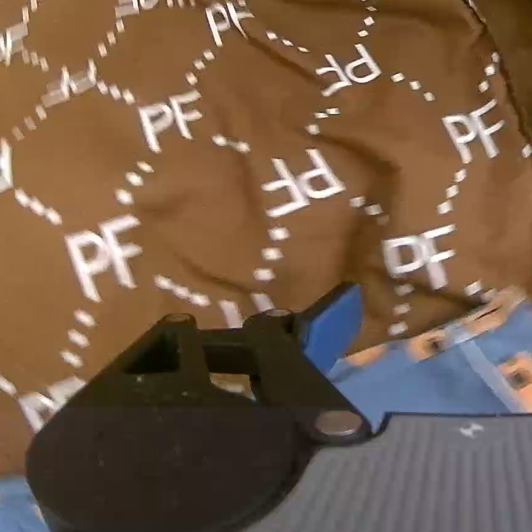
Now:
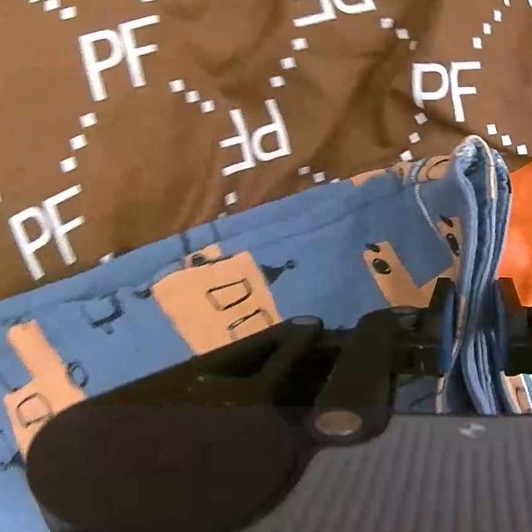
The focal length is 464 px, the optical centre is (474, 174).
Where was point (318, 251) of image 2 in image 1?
hidden
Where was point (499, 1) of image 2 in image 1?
[459, 161]
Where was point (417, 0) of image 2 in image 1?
[380, 176]
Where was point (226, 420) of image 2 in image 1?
on the gripper
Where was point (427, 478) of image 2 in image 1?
on the gripper
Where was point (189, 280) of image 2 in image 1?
hidden
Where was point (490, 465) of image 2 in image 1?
on the gripper
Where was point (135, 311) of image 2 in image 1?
hidden
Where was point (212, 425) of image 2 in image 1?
on the gripper
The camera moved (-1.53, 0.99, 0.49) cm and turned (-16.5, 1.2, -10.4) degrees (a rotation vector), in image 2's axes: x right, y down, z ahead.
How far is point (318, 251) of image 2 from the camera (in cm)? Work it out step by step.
In image 1: hidden, so can't triangulate
Depth by eye ≈ 17.0 cm
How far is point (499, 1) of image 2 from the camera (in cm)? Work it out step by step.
In image 1: (459, 161)
Lens distortion: too large to triangulate
Depth by eye ≈ 19.5 cm
